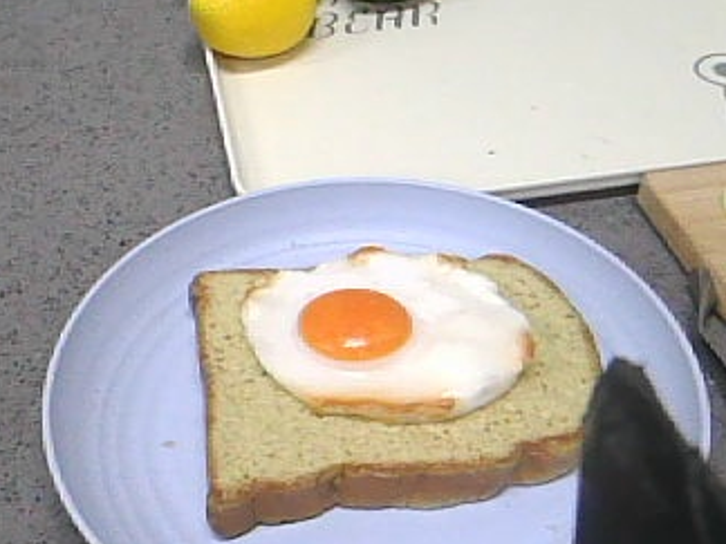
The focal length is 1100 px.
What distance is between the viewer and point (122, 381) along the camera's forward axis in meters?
0.398

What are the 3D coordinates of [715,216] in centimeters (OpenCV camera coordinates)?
(14.7, -2.4, 47.0)

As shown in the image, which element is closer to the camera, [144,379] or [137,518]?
[137,518]

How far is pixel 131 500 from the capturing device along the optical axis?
359 mm

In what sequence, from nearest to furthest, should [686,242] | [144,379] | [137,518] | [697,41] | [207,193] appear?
[137,518], [144,379], [686,242], [207,193], [697,41]

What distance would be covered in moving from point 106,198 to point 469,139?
0.587 ft

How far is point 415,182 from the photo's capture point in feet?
1.516

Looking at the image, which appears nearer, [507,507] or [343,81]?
[507,507]

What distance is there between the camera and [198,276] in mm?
428

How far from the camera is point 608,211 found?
500mm

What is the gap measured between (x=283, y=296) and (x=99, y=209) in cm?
13.9

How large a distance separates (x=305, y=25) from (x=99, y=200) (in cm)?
16.4

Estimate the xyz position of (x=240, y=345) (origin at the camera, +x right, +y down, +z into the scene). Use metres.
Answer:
(-0.045, 0.027, 0.399)

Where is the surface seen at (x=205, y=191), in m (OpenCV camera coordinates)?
(-0.075, -0.038, 0.514)

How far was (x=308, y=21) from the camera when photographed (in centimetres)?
59.7

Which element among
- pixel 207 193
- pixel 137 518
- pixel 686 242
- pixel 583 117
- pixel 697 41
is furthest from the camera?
pixel 697 41

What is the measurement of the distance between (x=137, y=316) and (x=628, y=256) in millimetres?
209

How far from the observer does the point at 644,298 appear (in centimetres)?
41.0

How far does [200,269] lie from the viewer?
1.442 ft

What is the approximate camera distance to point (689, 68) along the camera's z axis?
23.44 inches

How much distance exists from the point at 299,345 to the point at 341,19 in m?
0.313

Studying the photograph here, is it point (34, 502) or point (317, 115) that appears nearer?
point (34, 502)

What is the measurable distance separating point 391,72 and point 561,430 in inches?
11.12
